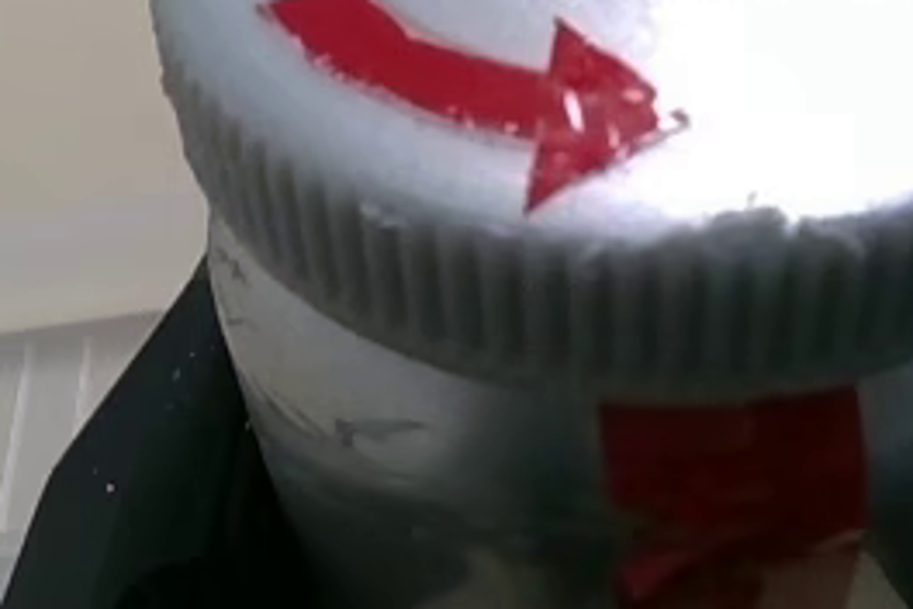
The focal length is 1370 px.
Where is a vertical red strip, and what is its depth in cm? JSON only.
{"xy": [741, 496], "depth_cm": 6.9}
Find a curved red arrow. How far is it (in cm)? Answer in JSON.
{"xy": [586, 108], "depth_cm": 6.5}
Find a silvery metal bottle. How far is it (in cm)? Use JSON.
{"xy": [665, 57], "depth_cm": 6.7}
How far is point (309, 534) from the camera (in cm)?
8.7
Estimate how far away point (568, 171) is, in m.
0.061
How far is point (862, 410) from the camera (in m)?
0.068
